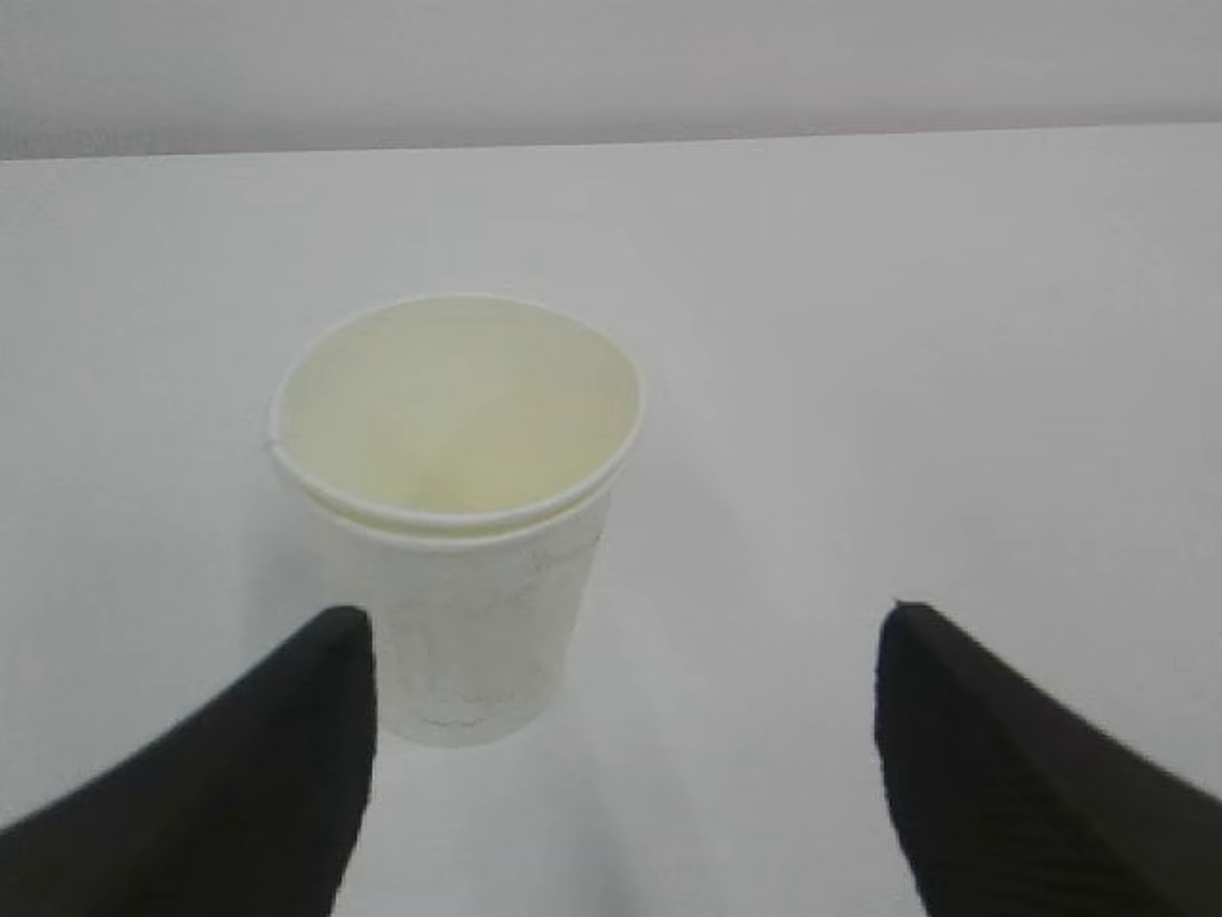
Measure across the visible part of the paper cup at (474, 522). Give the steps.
Actual span ≈ 6.5 cm
Endpoints: (273, 459), (590, 559)
Span in pixels = √((590 - 273)² + (559 - 459)²) = 332 px
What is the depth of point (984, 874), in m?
0.09
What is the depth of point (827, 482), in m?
0.30
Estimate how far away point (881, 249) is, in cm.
42.7
